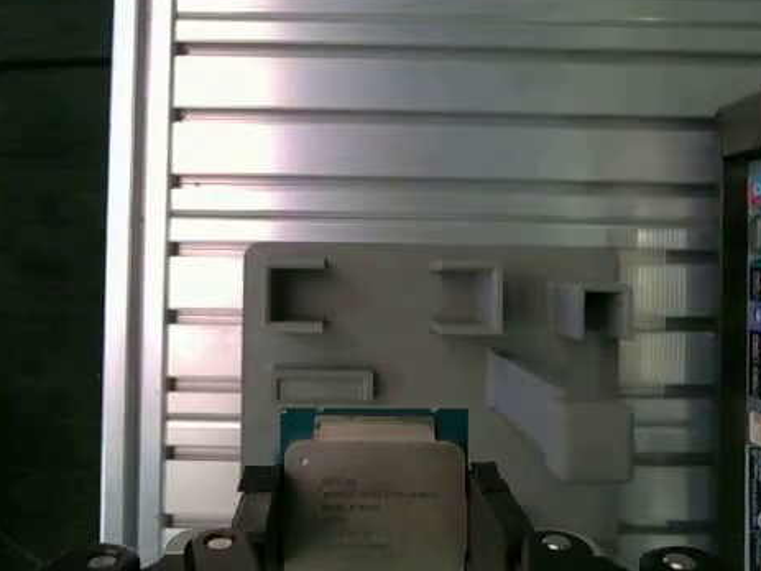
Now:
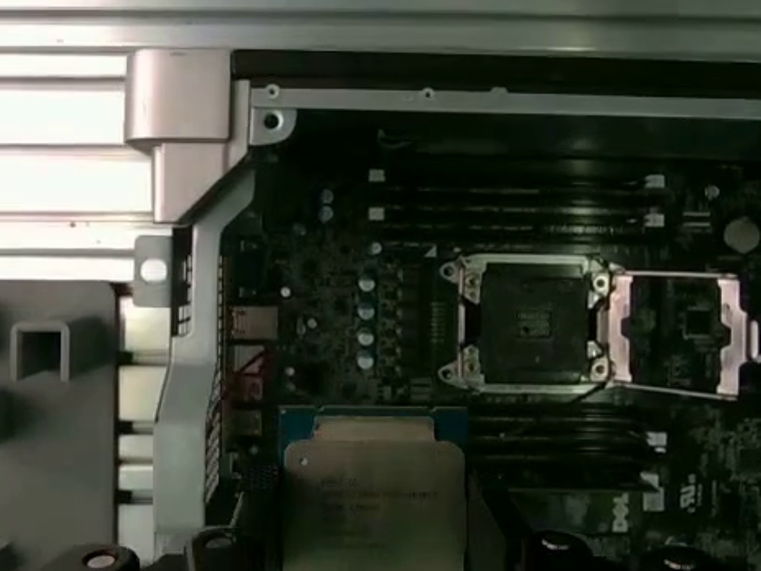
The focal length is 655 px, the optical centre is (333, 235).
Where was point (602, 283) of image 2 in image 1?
out of view
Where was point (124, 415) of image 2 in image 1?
[623, 379]
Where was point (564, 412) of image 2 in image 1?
out of view
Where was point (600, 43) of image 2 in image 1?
out of view
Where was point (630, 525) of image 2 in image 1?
out of view
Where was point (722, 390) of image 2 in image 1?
out of view
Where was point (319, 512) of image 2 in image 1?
moved
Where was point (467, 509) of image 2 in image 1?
on the gripper
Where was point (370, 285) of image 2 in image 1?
out of view
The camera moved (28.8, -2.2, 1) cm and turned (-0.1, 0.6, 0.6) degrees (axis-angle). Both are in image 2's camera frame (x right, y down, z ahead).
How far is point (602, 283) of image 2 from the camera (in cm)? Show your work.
Same point in image 1: out of view, so can't triangulate
Depth by eye ~ 35.2 cm
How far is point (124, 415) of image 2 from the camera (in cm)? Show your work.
Same point in image 1: (623, 379)
Lens distortion: small
Corrected for the turn = (623, 379) rotated by (0.1, -0.6, -0.6) degrees = (616, 374)
Shift in x = 616 - 124 = 492 px
Pixels from centre = 616 - 333 = 283 px
Depth = (focal length * move right - pixels from centre * move ahead) / shift = (655 * 28.8 - 283 * 1) / 492 = (18864 - 283) / 492 = 18581 / 492 = 37.8 cm
